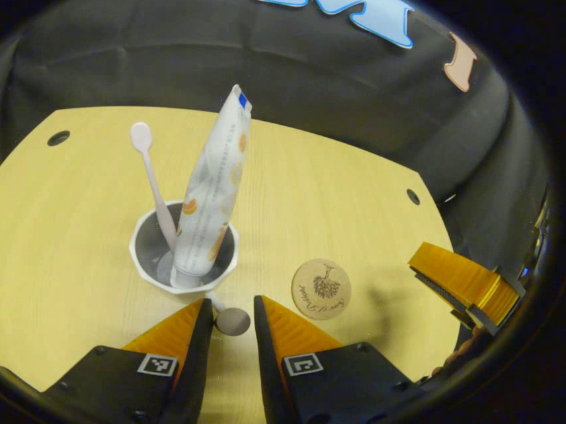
Which is at a greater distance from the camera, the spot at pixel (407,159) or the spot at pixel (139,183)?
The spot at pixel (407,159).
The spot at pixel (94,179) is how far from the camera?
About 9.3 inches.
Between the spot at pixel (139,298) and the spot at pixel (377,248), which is at greater depth?
The spot at pixel (377,248).
Is the spot at pixel (120,94) more distant from the camera than 7 inches?
Yep.
